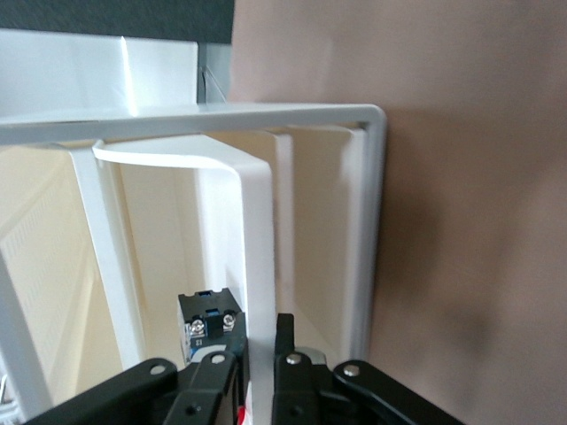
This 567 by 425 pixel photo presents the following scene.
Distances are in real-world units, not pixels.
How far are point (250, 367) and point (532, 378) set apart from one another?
17.6cm

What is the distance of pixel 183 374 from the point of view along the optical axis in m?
0.117

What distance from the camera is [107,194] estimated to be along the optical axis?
0.221 metres

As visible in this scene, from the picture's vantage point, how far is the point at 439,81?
0.236 m

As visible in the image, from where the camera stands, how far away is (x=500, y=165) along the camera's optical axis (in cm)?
20.5

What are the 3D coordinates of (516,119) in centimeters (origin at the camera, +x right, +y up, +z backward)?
(13.0, 5.5, -19.3)

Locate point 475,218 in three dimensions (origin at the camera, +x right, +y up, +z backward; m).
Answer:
(0.124, -0.001, -0.225)

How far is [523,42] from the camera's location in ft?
0.609

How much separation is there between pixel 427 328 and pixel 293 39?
355mm

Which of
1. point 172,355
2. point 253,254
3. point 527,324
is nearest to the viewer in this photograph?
point 253,254

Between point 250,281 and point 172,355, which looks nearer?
point 250,281

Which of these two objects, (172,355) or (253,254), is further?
(172,355)

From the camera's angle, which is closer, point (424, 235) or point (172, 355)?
point (424, 235)

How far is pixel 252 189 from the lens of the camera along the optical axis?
12.6cm

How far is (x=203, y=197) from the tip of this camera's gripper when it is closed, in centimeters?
14.2

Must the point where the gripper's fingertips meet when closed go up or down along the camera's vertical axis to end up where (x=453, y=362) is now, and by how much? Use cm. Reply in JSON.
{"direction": "down", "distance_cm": 4.8}

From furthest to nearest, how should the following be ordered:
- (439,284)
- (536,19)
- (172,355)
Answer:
(172,355) → (439,284) → (536,19)

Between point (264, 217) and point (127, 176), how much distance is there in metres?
0.202

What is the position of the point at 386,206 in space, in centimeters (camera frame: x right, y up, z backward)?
(8.9, 0.8, -30.3)

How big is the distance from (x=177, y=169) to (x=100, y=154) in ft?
0.356

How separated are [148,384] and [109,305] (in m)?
0.158

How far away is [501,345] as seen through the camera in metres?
0.218

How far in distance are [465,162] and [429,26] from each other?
0.100m

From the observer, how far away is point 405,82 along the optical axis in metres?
0.265

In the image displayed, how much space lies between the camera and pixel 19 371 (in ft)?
0.746

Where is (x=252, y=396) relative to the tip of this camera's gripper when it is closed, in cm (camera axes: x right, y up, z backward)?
(-0.4, -1.4, 1.9)

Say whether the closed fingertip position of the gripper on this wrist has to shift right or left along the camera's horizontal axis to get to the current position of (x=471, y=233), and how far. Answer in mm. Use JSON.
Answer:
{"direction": "right", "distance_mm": 134}
